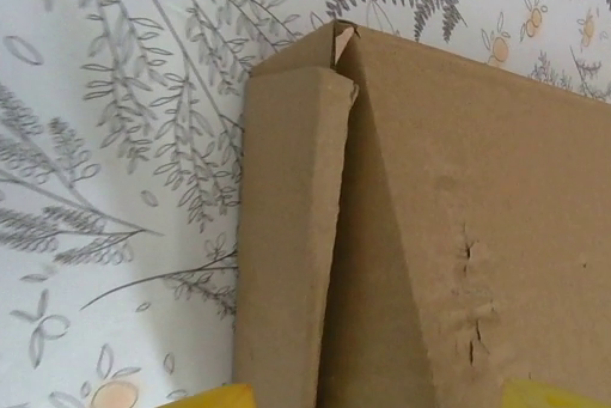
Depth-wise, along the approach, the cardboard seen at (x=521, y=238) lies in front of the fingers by 2.5 in.
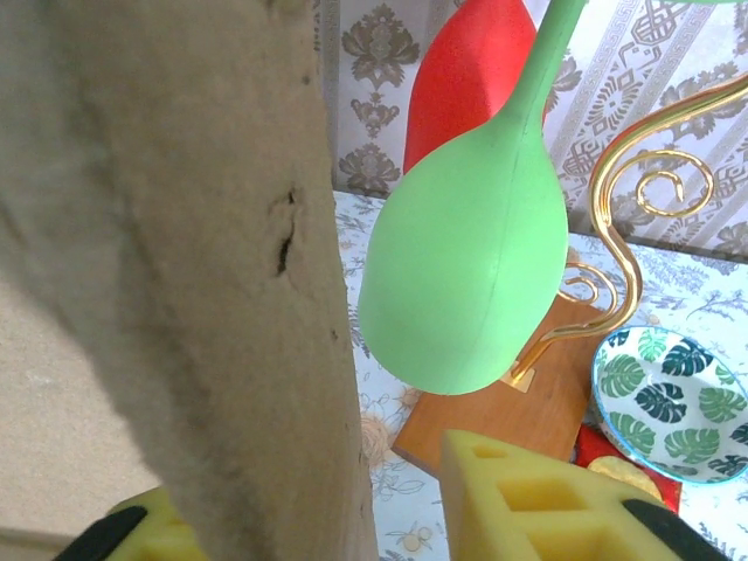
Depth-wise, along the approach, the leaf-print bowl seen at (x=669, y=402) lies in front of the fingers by 9.1 in.
